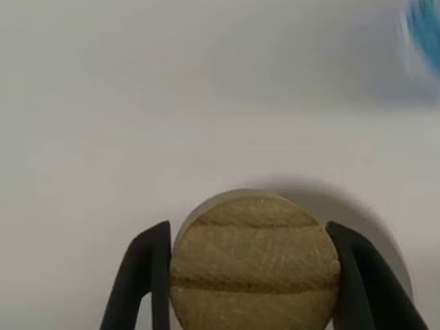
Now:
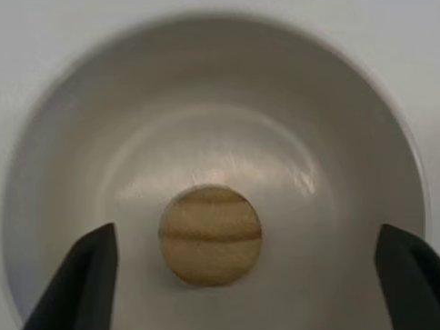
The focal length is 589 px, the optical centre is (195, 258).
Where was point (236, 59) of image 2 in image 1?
[307, 200]
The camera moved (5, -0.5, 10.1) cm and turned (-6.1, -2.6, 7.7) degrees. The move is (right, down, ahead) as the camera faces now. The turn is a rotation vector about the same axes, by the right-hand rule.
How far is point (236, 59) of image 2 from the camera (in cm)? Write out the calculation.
In image 1: (307, 200)
Lens distortion: small
Without the rotation = (307, 200) rotated by (6.1, 2.6, -7.7) degrees = (324, 118)
Disparity in x = 324 - 236 = 88 px
Pixels from centre = 324 - 195 = 129 px
Depth = (focal length · move right - pixels from centre · move ahead) / disparity = (589 · 5 - 129 · 10.1) / 88 = (2945 - 1302.9) / 88 = 1642.1 / 88 = 18.7 cm
